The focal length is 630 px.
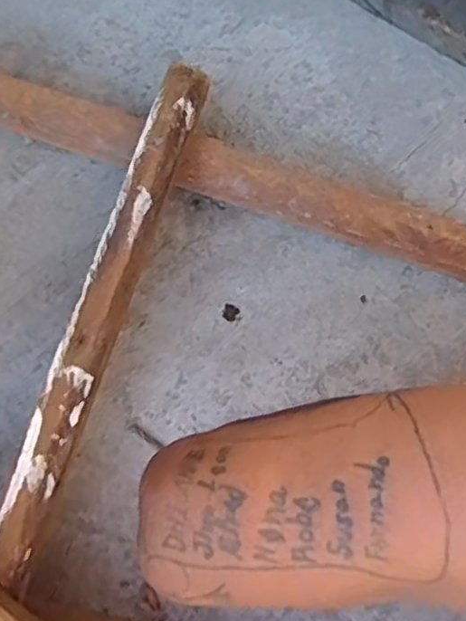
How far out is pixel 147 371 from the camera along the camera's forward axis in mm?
653

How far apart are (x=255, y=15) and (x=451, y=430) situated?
20.74 inches

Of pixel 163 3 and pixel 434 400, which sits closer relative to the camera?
pixel 434 400

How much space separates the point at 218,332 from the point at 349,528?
30.7 centimetres

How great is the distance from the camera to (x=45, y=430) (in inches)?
22.46

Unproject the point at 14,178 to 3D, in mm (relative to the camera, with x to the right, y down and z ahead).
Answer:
(-237, -144, 681)

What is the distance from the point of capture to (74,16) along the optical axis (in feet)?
2.30

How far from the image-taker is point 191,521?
40.1 centimetres

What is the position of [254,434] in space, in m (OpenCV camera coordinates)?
(0.015, 0.079, 0.418)

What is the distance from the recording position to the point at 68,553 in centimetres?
64.3

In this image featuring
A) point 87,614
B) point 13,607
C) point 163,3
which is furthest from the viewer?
point 163,3

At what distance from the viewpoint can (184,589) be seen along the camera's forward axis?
0.41 meters

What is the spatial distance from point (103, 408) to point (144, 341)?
76 millimetres

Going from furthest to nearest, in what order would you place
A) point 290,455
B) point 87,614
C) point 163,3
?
1. point 163,3
2. point 87,614
3. point 290,455

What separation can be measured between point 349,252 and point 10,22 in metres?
0.47

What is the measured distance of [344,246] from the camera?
0.65 meters

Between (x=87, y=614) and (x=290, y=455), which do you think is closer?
(x=290, y=455)

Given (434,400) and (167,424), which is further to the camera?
(167,424)

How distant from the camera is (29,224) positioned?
675mm

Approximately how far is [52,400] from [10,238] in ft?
0.66

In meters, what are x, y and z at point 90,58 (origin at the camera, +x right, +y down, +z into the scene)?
(-0.162, -0.286, 0.691)

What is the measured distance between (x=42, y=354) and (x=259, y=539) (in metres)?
0.35

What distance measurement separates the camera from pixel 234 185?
2.036 feet
